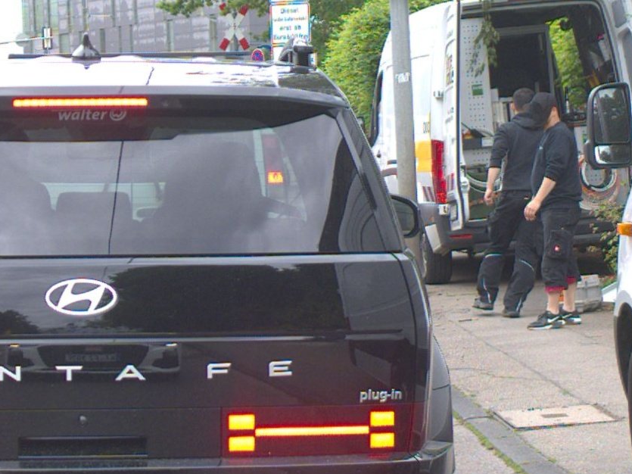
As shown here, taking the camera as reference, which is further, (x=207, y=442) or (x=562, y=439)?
(x=562, y=439)

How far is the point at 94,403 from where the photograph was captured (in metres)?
5.96

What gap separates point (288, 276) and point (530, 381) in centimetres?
961

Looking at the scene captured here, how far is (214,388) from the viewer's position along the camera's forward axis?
6.02 meters

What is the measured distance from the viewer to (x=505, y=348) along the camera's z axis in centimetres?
1777

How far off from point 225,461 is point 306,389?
258 mm

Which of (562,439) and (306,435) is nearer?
(306,435)

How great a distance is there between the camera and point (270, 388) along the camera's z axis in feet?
19.7

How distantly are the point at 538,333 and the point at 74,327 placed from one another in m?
13.1

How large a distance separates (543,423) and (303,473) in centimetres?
730

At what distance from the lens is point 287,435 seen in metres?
6.17

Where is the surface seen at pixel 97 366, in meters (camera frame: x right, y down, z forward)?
(-0.51, 0.30, 6.01)

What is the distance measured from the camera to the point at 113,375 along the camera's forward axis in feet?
19.9

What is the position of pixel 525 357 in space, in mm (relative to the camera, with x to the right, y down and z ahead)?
(1356, 771, 16911)

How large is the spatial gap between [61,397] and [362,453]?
2.35 feet

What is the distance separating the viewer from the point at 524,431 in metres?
13.3

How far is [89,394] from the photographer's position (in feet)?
19.3

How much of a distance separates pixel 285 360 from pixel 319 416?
0.16 m

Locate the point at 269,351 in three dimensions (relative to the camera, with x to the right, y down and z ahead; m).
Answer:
(-0.11, 0.27, 6.05)

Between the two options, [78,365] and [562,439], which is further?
[562,439]

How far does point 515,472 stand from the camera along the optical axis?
11.8 meters
